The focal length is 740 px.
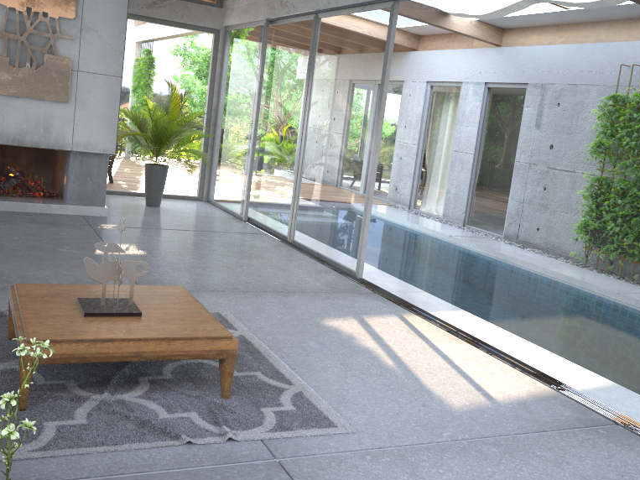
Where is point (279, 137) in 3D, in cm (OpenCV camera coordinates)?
(-51, -132, 956)

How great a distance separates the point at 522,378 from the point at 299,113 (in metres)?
5.03

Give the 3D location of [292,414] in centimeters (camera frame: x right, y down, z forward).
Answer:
(-14, 90, 387)

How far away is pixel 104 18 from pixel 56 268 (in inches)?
149

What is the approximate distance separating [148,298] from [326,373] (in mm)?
1168

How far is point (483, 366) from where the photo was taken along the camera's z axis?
16.8 ft

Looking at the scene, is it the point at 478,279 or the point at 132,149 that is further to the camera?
the point at 132,149

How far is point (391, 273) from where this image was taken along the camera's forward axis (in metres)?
8.31

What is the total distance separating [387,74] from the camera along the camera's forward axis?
7.15 meters

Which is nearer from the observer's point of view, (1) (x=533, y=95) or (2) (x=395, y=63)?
(1) (x=533, y=95)

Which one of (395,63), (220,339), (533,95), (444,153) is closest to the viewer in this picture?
(220,339)

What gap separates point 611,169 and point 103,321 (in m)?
7.88

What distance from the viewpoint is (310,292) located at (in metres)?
6.69

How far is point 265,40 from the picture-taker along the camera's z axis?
9.98m

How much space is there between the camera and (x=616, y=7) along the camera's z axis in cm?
935

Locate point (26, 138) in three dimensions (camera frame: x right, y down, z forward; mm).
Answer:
(-3398, -1173, 8776)

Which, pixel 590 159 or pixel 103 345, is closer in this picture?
pixel 103 345

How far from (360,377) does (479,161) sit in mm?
8624

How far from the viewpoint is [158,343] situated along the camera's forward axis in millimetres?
3753

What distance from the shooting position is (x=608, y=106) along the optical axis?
383 inches

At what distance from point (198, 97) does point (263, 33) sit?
2093 millimetres

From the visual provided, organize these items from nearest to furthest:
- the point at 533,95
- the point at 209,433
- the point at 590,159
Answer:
the point at 209,433
the point at 590,159
the point at 533,95

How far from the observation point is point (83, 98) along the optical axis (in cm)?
895
